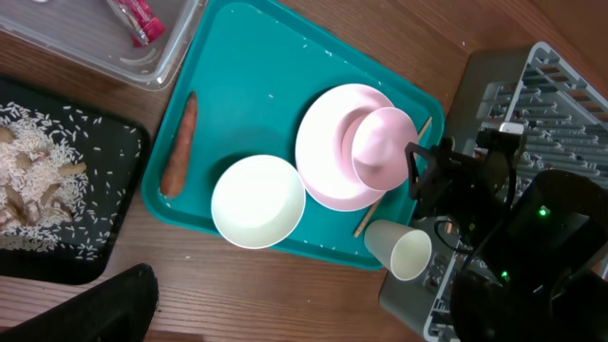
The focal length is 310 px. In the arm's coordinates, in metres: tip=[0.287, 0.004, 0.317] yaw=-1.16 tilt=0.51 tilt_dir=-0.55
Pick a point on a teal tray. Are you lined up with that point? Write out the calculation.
Teal tray: pixel (267, 61)
Spot straight below the gripper: (197, 158)
Offset right in the picture ≈ 0.092 m
Offset up in the picture ≈ 0.124 m
Picture right, in the arm's axes = (cos(yaw), sin(yaw)) = (cos(-1.16), sin(-1.16)) = (0.399, -0.917)
Picture up, in the arm's axes = (-sin(yaw), cos(yaw)) = (0.917, 0.399)
Move = offset right × picture right + offset up × picture up = 0.092 × (0.399, -0.917) + 0.124 × (0.917, 0.399) = (0.150, -0.035) m
Target = tip + move = (0.287, 0.004) + (0.150, -0.035) = (0.437, -0.031) m
Distance to move = √(0.150² + (-0.035)²) = 0.154 m
Lined up (within 0.02 m)? 0.154 ≥ 0.02, so no
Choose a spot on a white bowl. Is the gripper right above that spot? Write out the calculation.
White bowl: pixel (258, 199)
Spot straight below the gripper: (197, 158)
Offset right in the picture ≈ 0.073 m
Offset up in the picture ≈ -0.056 m
Picture right, in the arm's axes = (cos(yaw), sin(yaw)) = (cos(-1.16), sin(-1.16)) = (0.399, -0.917)
Picture up, in the arm's axes = (-sin(yaw), cos(yaw)) = (0.917, 0.399)
Move = offset right × picture right + offset up × picture up = 0.073 × (0.399, -0.917) + (-0.056) × (0.917, 0.399) = (-0.022, -0.089) m
Target = tip + move = (0.287, 0.004) + (-0.022, -0.089) = (0.265, -0.085) m
Distance to move = √((-0.022)² + (-0.089)²) = 0.092 m
Lined up (within 0.02 m)? 0.092 ≥ 0.02, so no
